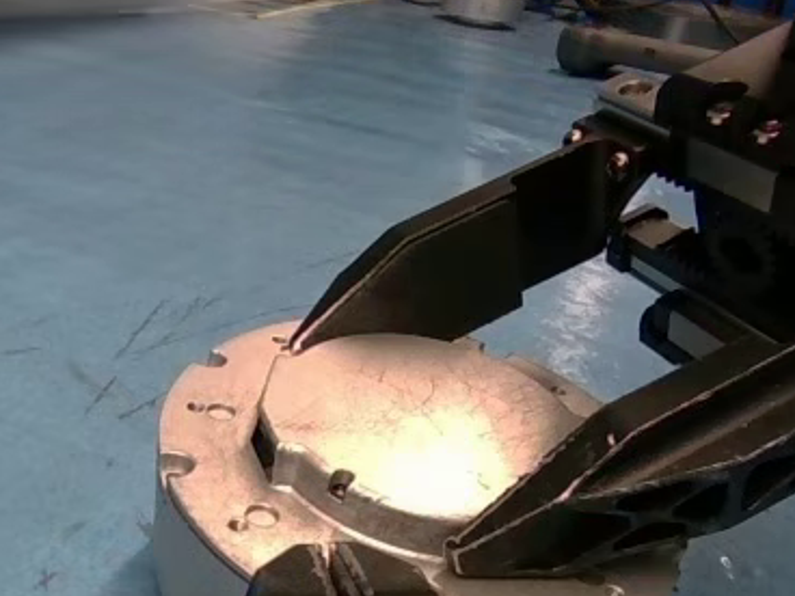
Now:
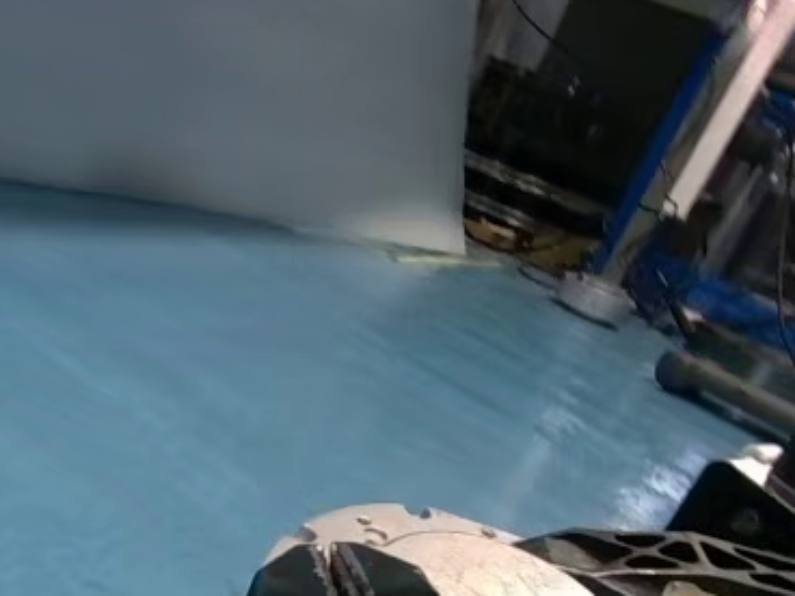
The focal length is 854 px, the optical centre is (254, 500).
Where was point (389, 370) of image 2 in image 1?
[255, 124]
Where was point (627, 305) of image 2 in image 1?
out of view
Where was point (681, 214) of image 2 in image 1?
out of view
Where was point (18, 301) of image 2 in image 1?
out of view
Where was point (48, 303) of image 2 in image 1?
out of view
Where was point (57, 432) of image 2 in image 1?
out of view
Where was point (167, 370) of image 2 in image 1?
out of view
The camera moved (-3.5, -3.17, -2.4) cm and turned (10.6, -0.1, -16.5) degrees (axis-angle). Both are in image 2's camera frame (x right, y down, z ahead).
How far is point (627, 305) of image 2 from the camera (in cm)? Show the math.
Match in image 1: out of view, so can't triangulate
Estimated depth: about 97.1 cm
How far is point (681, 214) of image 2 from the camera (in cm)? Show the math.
Match in image 1: out of view, so can't triangulate
Estimated depth: about 104.1 cm
